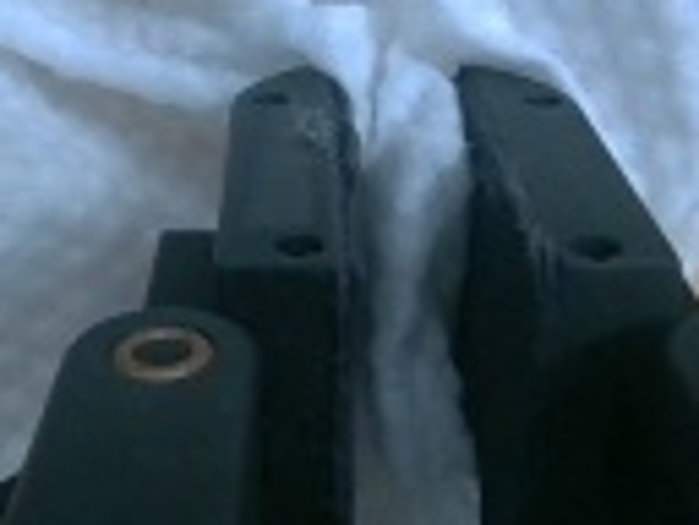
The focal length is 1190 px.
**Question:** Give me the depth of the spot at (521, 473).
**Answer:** Somewhere near 7 centimeters.

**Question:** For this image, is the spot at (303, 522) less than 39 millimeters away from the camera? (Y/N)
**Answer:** N.

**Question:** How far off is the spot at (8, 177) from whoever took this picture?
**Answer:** I'd estimate 10 centimeters.

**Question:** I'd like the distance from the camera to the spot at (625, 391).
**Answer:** 7 centimeters, roughly.

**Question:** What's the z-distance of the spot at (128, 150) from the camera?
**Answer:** Estimated at 10 centimeters.

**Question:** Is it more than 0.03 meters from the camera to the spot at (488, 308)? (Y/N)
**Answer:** Y.

